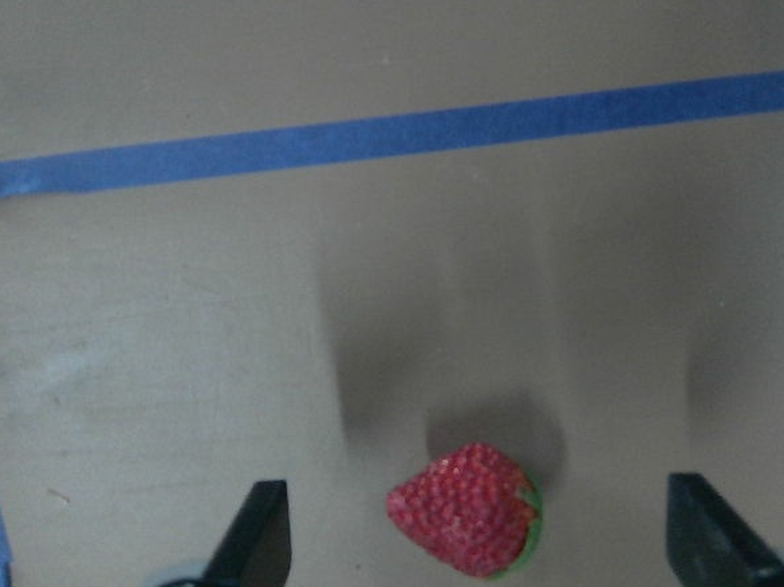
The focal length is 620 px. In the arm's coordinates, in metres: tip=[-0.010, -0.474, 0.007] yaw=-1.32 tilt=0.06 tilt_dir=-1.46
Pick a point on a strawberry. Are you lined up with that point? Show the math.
Strawberry: pixel (465, 528)
Where the gripper would land: (474, 491)
Error right in the image: about -0.004 m
Error up in the image: about -0.003 m
Image right, in the arm's axes = (cos(yaw), sin(yaw)) = (cos(-1.32), sin(-1.32)) = (0.248, -0.969)
Image up, in the arm's axes = (-sin(yaw), cos(yaw)) = (0.969, 0.248)
Move = error right * image right + error up * image up = -0.004 * (0.248, -0.969) + (-0.003) * (0.969, 0.248) = (-0.004, 0.003) m
New position = tip + move = (-0.010, -0.474) + (-0.004, 0.003) = (-0.014, -0.471) m
Distance to move = sqrt((-0.004)^2 + 0.003^2) = 0.005 m
Lined up (within 0.02 m)? 0.005 < 0.02, so yes
